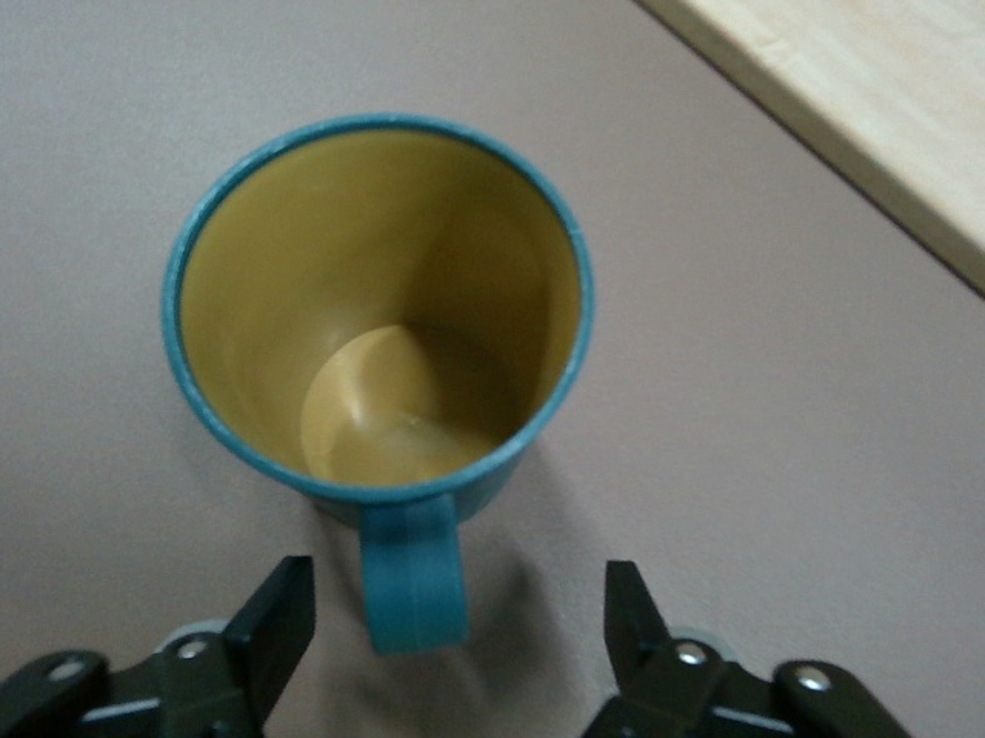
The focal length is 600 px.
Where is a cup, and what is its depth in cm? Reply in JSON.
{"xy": [376, 317], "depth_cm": 20.1}
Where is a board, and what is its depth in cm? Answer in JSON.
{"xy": [861, 93], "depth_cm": 25.8}
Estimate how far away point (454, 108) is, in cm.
25.4
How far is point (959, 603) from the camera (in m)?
0.196
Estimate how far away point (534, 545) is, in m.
0.191
